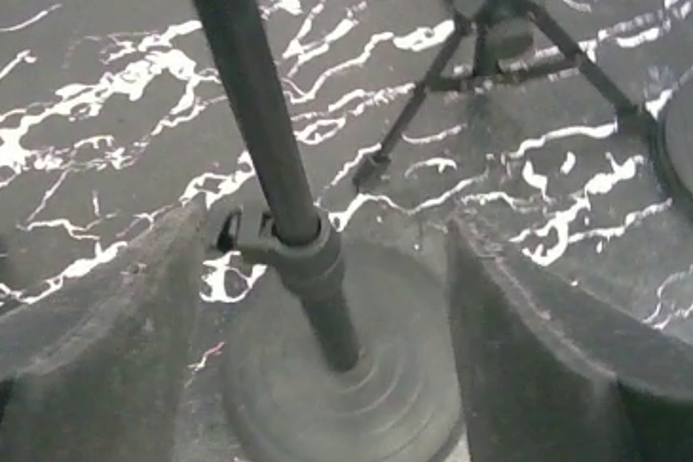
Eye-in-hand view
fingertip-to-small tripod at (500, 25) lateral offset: Right: 79 mm.
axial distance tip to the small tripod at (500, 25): 173 mm.
